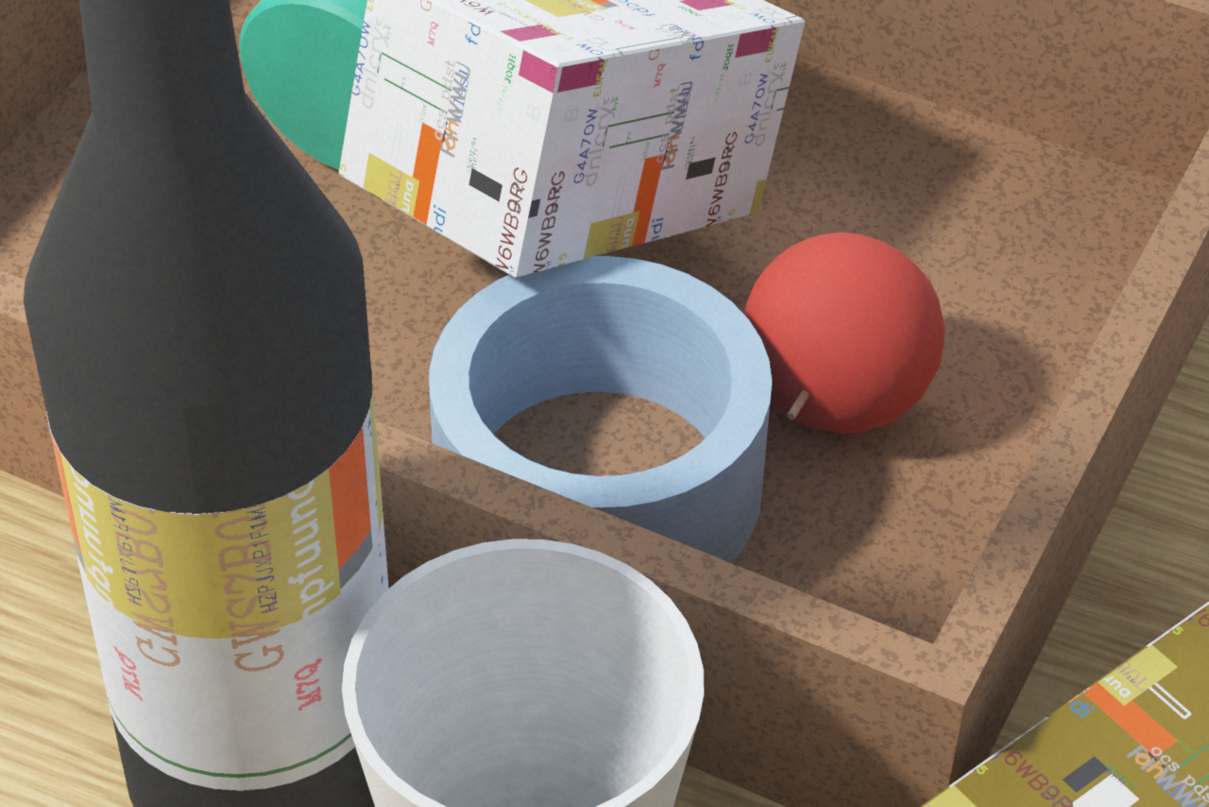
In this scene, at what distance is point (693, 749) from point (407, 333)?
18.4cm

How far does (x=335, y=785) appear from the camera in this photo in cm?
68.5

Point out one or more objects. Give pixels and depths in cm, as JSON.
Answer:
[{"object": "box", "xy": [568, 119], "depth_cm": 74.9}]

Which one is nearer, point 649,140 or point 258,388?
point 258,388

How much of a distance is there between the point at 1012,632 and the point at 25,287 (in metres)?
0.269

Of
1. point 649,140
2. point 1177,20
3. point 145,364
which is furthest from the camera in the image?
point 1177,20

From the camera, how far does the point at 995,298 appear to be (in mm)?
846

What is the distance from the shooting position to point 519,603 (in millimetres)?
658

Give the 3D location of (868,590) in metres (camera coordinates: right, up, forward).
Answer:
(0.077, -0.054, 0.765)

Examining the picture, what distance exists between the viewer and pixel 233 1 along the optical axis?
0.942m

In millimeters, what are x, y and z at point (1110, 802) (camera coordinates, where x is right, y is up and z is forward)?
(127, -100, 656)

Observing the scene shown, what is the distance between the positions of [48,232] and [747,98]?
298 mm

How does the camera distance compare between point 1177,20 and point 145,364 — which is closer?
point 145,364

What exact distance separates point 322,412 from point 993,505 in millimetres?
272

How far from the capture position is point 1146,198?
878 mm

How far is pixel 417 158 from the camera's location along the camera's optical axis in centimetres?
78.1

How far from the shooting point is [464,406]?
74.6cm

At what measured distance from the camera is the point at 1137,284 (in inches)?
29.48
